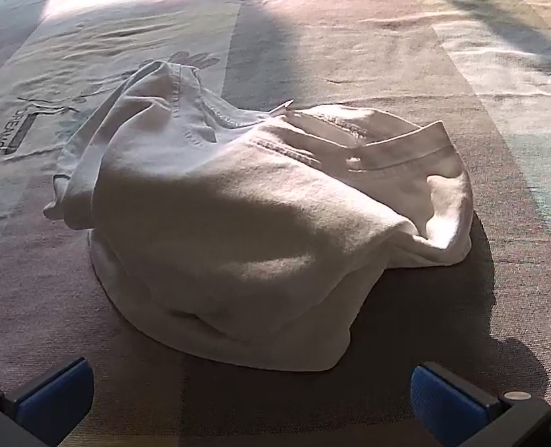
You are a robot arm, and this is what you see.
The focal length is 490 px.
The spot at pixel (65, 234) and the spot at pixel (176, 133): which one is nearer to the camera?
spot at pixel (176, 133)

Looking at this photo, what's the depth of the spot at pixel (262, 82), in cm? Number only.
47.1

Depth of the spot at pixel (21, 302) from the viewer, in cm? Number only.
30.0

